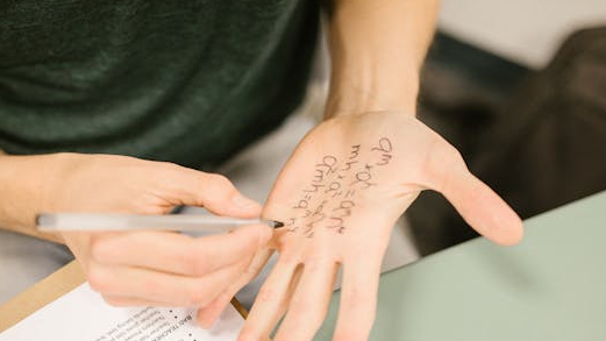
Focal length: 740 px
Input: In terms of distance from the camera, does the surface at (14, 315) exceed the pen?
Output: Yep
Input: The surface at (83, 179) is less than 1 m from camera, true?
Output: Yep
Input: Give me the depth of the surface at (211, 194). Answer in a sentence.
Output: I'd say 0.413 m.
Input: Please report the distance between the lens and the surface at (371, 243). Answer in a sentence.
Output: That's 0.442 m.
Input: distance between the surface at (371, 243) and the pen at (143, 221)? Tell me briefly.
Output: Roughly 0.143 m in a straight line.
